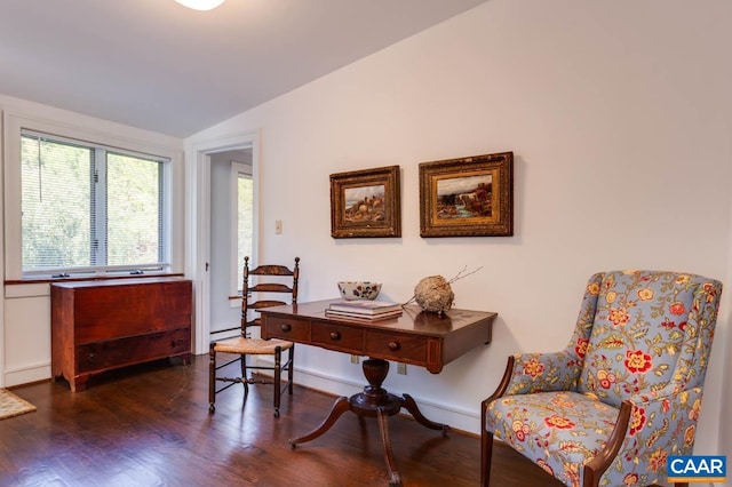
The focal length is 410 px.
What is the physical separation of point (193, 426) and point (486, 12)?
294 cm

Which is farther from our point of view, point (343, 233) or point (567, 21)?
point (343, 233)

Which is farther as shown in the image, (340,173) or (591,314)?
(340,173)

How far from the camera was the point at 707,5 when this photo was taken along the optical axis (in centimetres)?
178

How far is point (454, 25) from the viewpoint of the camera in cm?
243

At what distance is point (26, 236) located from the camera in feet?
10.0

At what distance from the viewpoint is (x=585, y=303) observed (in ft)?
6.28

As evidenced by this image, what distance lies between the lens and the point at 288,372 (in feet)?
9.83

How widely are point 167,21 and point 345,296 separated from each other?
188 centimetres

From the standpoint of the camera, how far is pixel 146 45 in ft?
8.07

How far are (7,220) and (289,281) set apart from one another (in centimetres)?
204

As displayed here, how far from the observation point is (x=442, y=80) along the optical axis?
248 cm

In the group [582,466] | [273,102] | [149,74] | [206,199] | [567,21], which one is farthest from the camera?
[206,199]

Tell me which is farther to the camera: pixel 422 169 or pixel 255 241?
pixel 255 241

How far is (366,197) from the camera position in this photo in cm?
277

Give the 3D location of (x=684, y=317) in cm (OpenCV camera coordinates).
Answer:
(124, 29, 158)

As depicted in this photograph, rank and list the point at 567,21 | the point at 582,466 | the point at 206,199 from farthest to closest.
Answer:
1. the point at 206,199
2. the point at 567,21
3. the point at 582,466

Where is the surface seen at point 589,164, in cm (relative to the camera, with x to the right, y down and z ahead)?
(112, -40, 204)

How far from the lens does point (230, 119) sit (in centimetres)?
361

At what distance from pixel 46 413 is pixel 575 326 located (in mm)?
3129

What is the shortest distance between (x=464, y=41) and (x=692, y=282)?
1718 millimetres

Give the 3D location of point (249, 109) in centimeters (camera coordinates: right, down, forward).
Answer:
(-98, -114, 345)

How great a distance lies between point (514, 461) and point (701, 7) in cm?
228
